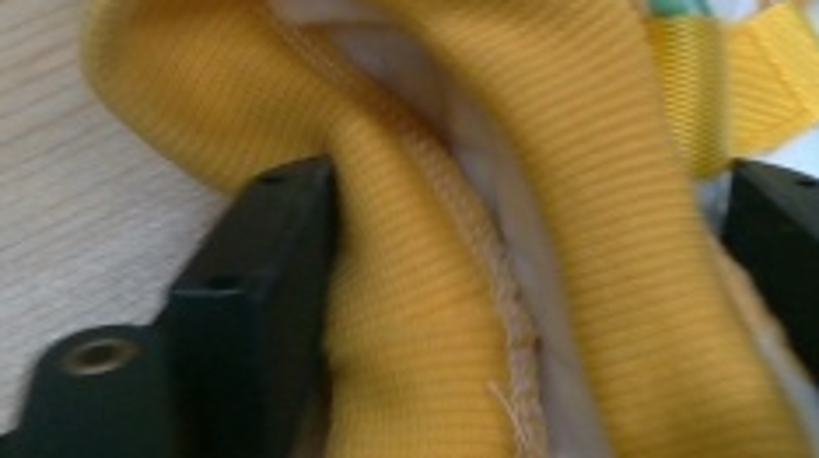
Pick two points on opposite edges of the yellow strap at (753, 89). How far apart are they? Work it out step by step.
True size ≈ 1.9 cm
Opposite edges: (725, 26), (778, 144)
Size in pixels = √((778 - 725)² + (144 - 26)²) = 129 px
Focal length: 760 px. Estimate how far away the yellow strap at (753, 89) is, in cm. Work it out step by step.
Distance from the camera = focal length × true size / size in pixels = 760 × 1.9 / 129 = 11.2 cm
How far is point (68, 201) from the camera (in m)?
0.109
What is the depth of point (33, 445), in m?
0.052
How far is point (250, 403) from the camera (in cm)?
6.4
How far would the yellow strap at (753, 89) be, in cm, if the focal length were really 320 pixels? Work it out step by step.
Distance from the camera = focal length × true size / size in pixels = 320 × 1.9 / 129 = 4.7 cm
